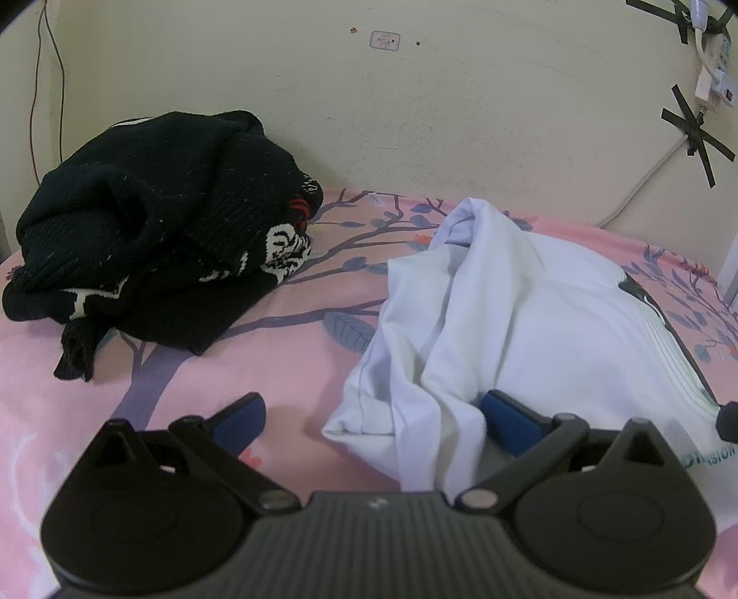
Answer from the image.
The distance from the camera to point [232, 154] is 23.1 centimeters.
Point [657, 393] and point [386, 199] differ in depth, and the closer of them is point [657, 393].
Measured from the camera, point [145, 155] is 19.5 centimeters away.
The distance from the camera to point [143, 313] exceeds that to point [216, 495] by 11.6 centimeters.
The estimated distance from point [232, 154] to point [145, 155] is 7.1 centimeters.
